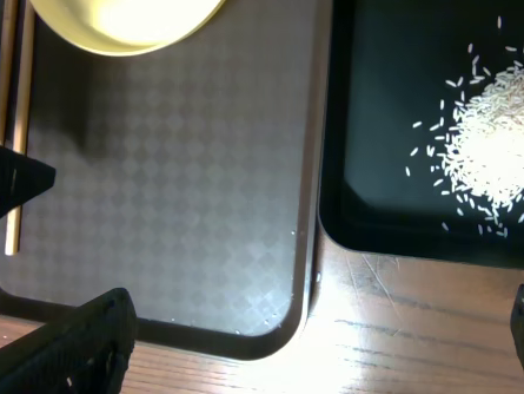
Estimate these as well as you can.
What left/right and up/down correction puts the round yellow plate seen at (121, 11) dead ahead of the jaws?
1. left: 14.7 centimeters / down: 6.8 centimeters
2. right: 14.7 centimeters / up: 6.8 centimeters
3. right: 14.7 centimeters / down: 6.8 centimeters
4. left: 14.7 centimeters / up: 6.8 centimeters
4. left: 14.7 centimeters / up: 6.8 centimeters

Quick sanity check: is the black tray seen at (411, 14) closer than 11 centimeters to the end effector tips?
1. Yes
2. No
2. No

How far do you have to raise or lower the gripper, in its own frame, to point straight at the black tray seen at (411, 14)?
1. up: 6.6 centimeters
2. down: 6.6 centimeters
1. up: 6.6 centimeters

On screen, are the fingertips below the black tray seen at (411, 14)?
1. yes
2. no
1. yes

